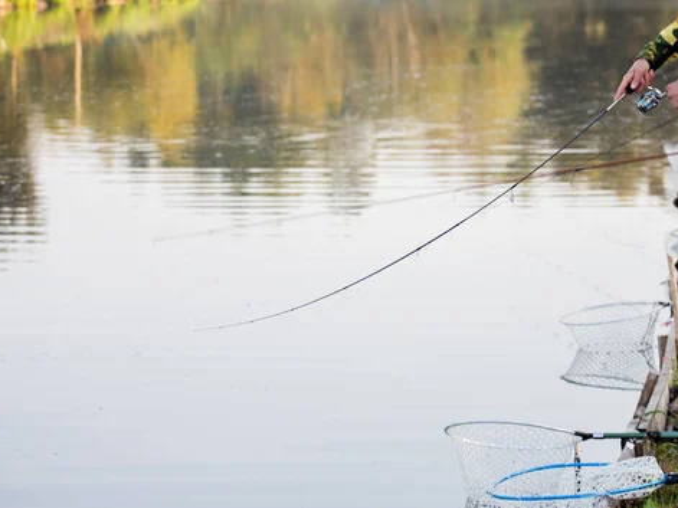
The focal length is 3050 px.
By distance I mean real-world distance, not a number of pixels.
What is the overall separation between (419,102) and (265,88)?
5440mm

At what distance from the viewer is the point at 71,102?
5256 cm

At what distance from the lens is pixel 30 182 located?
34.8 m

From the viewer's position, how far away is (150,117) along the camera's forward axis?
4806 cm

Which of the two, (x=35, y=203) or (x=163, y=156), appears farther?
(x=163, y=156)

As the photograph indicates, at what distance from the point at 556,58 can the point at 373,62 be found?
4144 mm

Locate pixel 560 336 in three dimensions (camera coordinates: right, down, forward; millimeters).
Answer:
(1491, 552, 20515)

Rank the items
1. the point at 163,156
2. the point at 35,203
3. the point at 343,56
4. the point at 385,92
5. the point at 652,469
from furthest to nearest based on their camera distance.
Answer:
1. the point at 343,56
2. the point at 385,92
3. the point at 163,156
4. the point at 35,203
5. the point at 652,469

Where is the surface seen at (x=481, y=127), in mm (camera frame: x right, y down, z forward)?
(2101, -1868, 44968)

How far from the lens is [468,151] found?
39.6m

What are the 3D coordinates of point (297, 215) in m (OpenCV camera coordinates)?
(-0.41, -0.38, 29.88)

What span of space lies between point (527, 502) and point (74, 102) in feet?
136

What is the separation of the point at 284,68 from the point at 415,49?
33.5 feet

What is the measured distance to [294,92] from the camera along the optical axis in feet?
182

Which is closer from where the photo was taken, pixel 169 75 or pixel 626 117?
pixel 626 117

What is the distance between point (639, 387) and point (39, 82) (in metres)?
42.9

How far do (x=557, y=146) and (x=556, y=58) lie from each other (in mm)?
29415

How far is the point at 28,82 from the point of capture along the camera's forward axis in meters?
60.0

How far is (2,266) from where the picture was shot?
83.0ft

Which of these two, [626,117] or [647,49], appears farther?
[626,117]

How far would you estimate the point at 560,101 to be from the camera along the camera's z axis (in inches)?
2037

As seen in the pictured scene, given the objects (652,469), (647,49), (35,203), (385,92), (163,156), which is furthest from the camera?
(385,92)

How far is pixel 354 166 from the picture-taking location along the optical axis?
36.3 metres
